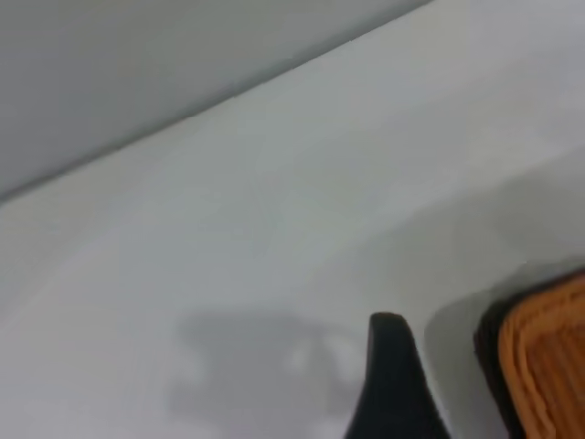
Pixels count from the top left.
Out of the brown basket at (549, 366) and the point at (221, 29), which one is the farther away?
point at (221, 29)
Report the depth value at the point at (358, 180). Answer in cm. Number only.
52.9
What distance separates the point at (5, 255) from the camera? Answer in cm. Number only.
51.2
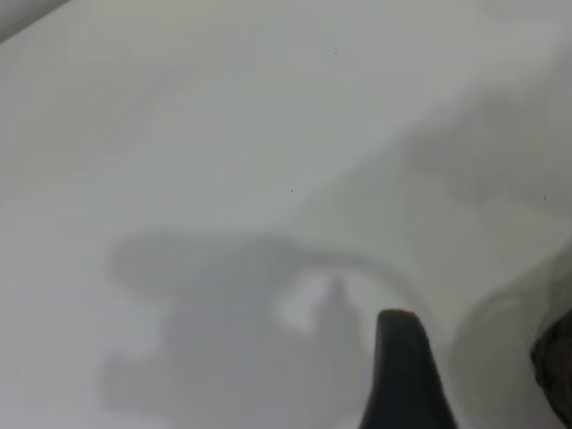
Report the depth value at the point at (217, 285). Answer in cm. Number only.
35.6
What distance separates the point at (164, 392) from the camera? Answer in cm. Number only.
34.8
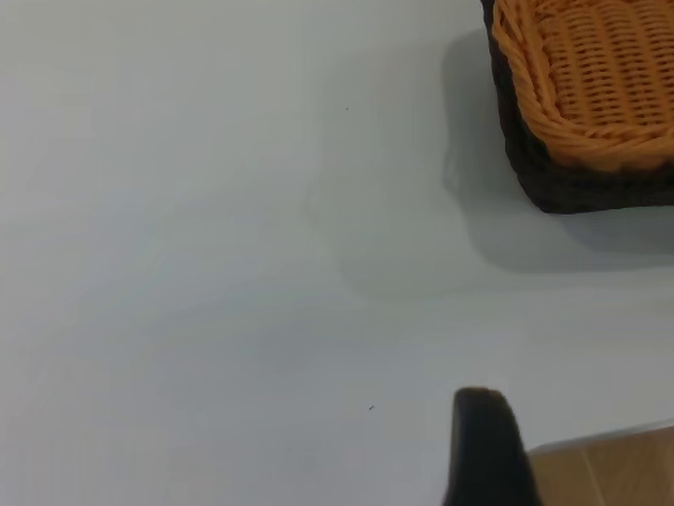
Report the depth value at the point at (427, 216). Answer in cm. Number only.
54.3
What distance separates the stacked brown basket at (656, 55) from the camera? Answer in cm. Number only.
51.6
